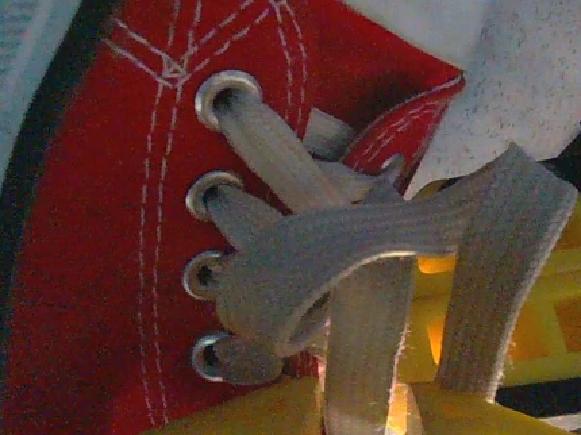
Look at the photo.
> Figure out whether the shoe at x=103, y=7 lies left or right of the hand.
left
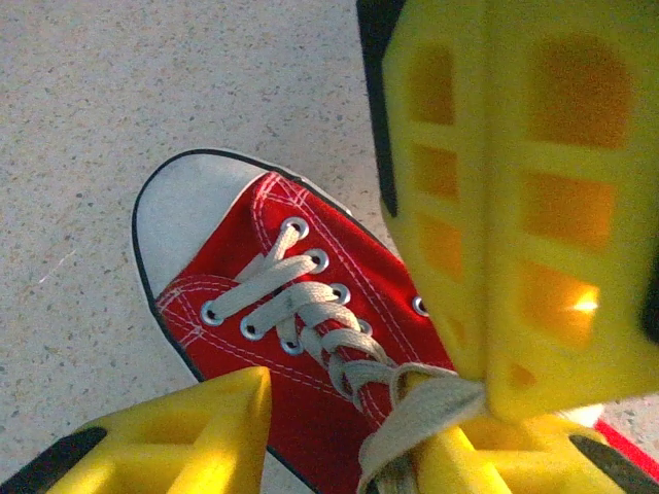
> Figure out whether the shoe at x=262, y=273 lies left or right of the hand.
left
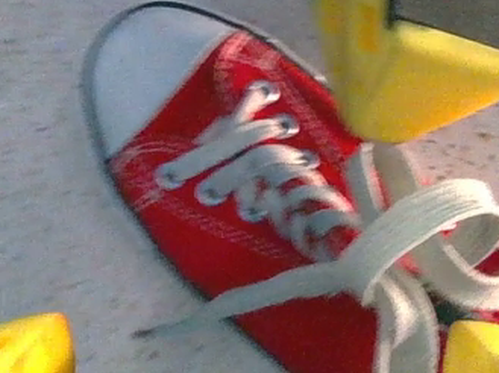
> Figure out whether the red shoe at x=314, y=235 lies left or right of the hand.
right
